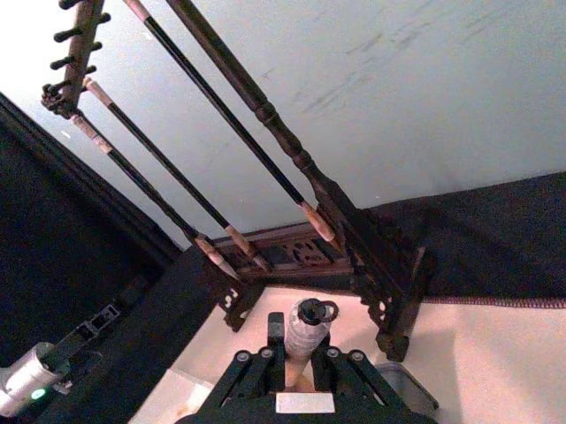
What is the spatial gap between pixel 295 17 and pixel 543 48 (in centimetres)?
20.8

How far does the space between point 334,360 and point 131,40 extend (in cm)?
52.9

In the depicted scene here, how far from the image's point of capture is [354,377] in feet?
0.414

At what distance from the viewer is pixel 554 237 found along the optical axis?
251 mm

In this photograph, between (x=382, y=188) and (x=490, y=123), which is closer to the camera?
(x=490, y=123)

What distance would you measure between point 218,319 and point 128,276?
64.2 centimetres

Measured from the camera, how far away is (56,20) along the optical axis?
576 millimetres

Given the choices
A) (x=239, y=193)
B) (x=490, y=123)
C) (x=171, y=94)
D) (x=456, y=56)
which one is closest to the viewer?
(x=456, y=56)

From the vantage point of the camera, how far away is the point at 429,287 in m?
0.298

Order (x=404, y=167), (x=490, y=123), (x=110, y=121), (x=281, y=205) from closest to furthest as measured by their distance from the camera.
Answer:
1. (x=490, y=123)
2. (x=404, y=167)
3. (x=281, y=205)
4. (x=110, y=121)

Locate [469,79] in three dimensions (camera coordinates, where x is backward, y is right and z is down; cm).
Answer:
(-29.0, 15.8, -11.2)

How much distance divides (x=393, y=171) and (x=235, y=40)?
0.238 m

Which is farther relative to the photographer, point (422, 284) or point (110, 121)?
point (110, 121)

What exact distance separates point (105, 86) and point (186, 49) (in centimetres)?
27.1

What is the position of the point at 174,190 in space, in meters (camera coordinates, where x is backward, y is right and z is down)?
(-0.821, -0.250, -0.052)

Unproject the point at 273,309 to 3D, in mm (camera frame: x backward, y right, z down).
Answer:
(-443, -9, 124)

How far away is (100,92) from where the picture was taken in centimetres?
30.0

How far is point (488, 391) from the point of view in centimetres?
20.5

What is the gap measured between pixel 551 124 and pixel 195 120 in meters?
0.460

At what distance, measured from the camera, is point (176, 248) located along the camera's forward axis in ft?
3.725

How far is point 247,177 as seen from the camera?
595mm

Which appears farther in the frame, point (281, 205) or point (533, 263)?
point (281, 205)

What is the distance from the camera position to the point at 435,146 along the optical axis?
353mm
